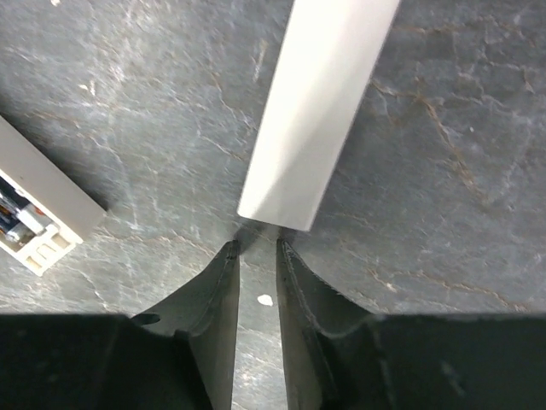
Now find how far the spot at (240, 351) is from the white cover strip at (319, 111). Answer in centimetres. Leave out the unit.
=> 12.8
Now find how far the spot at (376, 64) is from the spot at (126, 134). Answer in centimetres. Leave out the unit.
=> 8.9
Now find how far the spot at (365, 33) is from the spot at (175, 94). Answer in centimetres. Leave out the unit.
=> 6.3
